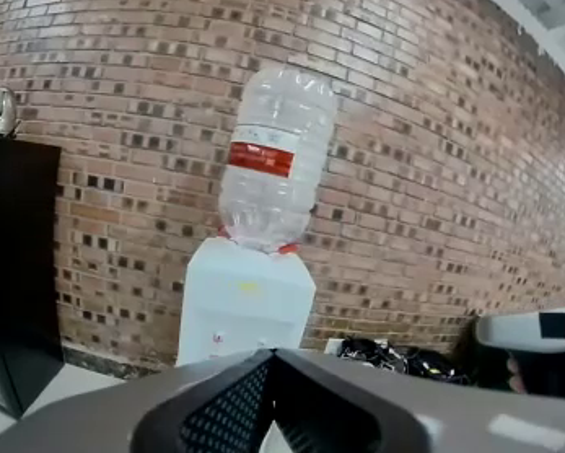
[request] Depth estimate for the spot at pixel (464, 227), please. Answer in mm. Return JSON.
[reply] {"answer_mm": 1085}
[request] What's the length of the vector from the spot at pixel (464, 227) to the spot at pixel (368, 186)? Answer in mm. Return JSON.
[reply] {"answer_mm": 607}
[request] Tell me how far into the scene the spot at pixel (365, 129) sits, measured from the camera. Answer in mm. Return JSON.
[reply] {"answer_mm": 926}
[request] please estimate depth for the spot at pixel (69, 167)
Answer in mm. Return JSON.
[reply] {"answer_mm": 784}
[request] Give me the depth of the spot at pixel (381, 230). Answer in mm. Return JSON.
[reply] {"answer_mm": 1015}
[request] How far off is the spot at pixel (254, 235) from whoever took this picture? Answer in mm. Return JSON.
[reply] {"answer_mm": 582}
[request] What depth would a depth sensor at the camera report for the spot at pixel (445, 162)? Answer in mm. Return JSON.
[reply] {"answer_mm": 1003}
